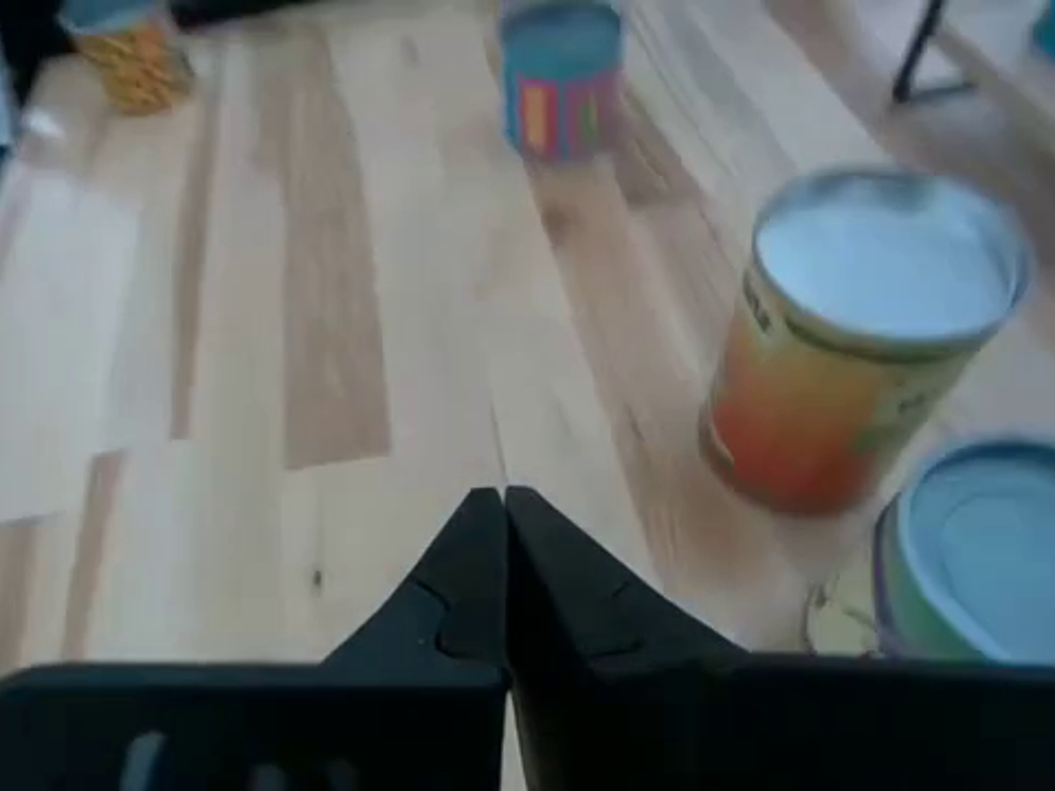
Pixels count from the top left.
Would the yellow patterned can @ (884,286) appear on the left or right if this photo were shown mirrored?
left

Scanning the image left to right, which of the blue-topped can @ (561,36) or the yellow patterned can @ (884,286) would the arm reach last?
the yellow patterned can

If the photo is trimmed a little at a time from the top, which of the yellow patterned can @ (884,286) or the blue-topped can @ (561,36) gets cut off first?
the blue-topped can

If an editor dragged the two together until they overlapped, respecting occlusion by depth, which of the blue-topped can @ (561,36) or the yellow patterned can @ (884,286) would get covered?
the blue-topped can

